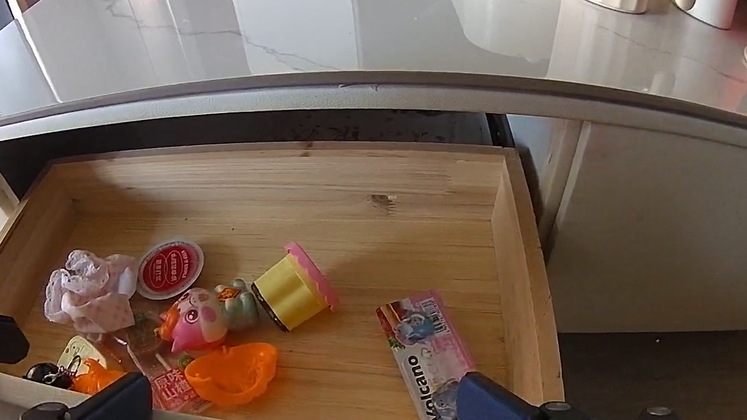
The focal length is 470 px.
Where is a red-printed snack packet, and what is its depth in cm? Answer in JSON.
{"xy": [174, 387], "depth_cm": 28.6}
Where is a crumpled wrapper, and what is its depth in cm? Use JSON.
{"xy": [87, 293], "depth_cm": 31.5}
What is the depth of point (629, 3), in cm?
22.3
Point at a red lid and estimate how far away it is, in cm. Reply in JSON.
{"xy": [170, 271], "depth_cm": 35.3}
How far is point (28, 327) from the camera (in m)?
0.346
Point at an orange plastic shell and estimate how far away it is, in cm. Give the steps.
Location: (233, 369)
Endpoints: (189, 385), (277, 369)
Size in the image = √((277 - 189)² + (385 - 369)²) = 89 px
Physical size ≈ 5.5 cm
Depth = focal length × physical size / size in the image = 470 × 5.5 / 89 = 29.0 cm
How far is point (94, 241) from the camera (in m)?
0.396
